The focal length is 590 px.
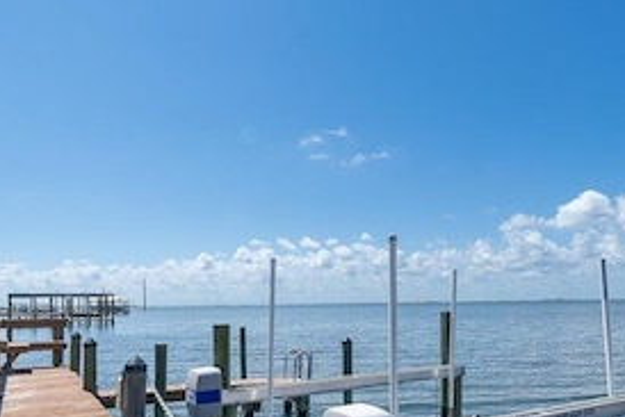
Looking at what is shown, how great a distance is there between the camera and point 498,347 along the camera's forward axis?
35.2 meters

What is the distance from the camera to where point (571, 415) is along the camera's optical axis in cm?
713

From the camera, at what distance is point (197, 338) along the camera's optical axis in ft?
176

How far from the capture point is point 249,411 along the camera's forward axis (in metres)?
14.9

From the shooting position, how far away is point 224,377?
10.1 m

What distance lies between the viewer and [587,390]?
17474 mm

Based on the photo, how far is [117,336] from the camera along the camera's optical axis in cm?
5852

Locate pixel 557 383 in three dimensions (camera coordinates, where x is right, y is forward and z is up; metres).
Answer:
(8.41, 19.51, -6.15)

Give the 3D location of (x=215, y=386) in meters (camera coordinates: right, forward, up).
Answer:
(-1.56, 9.11, -2.92)

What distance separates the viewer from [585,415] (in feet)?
24.0

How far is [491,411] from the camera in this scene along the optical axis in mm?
15087

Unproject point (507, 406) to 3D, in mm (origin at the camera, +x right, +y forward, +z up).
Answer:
(5363, 15522, -5551)
